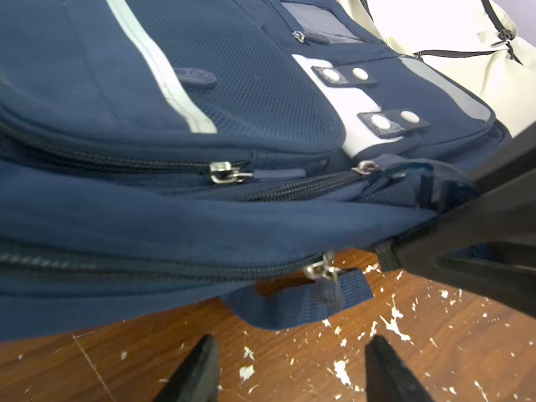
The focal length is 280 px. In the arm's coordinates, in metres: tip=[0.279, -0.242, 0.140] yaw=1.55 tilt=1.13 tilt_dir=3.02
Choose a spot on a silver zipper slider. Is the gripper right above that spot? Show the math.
Silver zipper slider: pixel (363, 168)
Going straight down, the gripper lands at: (248, 360)
Gap right in the picture ≈ 0.030 m
Gap up in the picture ≈ 0.056 m
Picture right, in the arm's axes = (cos(yaw), sin(yaw)) = (cos(1.55), sin(1.55)) = (0.021, 1.000)
Picture up, in the arm's axes = (-sin(yaw), cos(yaw)) = (-1.000, 0.021)
Move = gap right * picture right + gap up * picture up = 0.030 * (0.021, 1.000) + 0.056 * (-1.000, 0.021) = (-0.055, 0.031) m
Target = tip + move = (0.279, -0.242) + (-0.055, 0.031) = (0.224, -0.211) m
Distance to move = sqrt((-0.055)^2 + 0.031^2) = 0.063 m
Lined up (within 0.02 m)? 0.063 >= 0.02, so no
